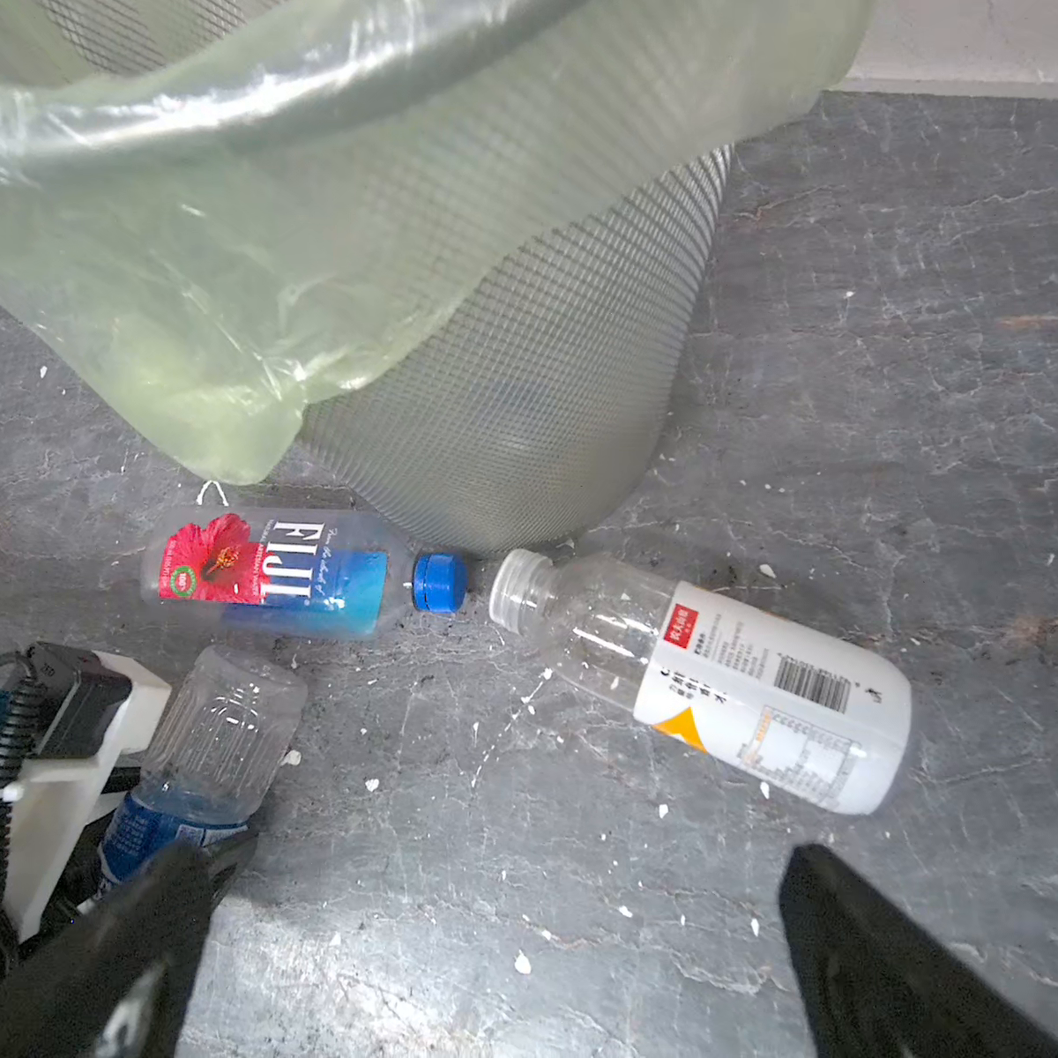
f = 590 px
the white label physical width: 0.06 m
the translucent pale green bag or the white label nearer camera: the translucent pale green bag
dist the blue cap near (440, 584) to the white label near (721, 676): 0.14 m
